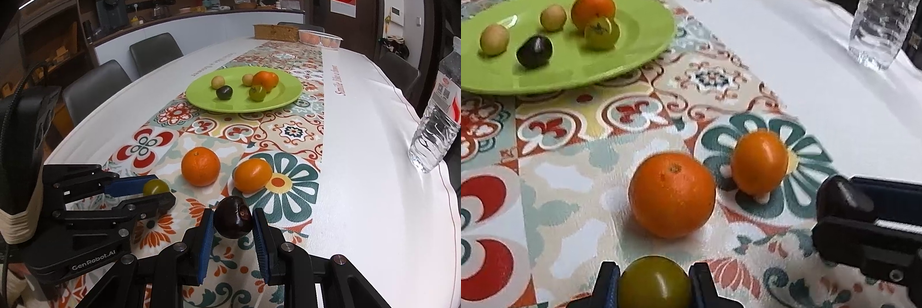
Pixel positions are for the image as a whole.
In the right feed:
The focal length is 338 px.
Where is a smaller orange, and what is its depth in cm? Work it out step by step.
Pixel: (759, 162)
Edge pixels: (734, 147), (783, 178)
Span in the image = √((783 − 734)² + (178 − 147)²) = 58 px
Real span ≈ 2.9 cm
Distance from the camera = focal length × real span / span in the image = 338 × 2.9 / 58 = 16.9 cm
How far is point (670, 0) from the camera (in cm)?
36.7
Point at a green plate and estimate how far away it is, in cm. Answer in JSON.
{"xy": [636, 61], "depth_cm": 22.1}
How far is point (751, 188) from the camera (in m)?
0.163
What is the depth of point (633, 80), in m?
0.242
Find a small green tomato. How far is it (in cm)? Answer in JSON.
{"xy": [655, 293], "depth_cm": 10.6}
